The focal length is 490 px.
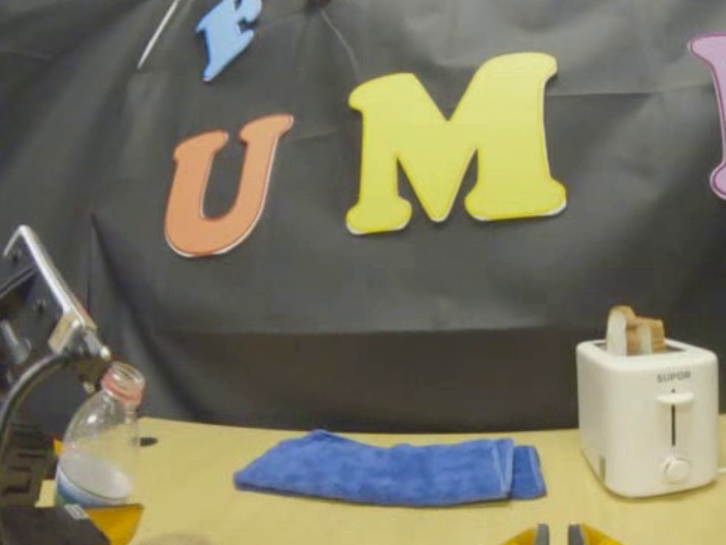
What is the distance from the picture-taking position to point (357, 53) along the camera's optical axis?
0.904 m

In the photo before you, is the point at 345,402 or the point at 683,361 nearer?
the point at 683,361

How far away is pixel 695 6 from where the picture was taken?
59.7cm

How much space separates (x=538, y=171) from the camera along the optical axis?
70.8 cm

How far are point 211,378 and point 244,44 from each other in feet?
2.695

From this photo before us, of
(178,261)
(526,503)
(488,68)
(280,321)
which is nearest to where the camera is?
(526,503)

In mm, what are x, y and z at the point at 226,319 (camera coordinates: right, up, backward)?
(-276, -91, -955)

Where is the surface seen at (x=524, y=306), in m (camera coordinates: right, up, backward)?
(0.240, -0.054, -0.704)

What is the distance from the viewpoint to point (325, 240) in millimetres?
875

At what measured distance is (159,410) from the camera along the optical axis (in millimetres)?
1093

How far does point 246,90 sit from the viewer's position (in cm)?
99.7

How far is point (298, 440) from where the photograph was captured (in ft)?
2.332

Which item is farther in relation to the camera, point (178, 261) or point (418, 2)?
point (178, 261)

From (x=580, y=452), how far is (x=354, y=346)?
42.0 cm

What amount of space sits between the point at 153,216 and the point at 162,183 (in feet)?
0.276

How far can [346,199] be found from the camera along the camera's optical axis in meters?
0.867

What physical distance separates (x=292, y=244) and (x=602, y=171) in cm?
54.4
